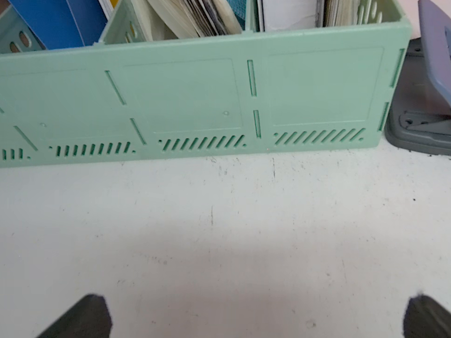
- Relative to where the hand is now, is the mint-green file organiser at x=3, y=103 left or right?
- Looks like left.
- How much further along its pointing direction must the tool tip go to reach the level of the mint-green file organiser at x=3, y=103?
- That'd be 116 mm.
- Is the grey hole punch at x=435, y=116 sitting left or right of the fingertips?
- right
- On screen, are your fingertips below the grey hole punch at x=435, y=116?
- Yes.
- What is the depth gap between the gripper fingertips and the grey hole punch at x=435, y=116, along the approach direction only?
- Roughly 133 mm ahead of the tips.
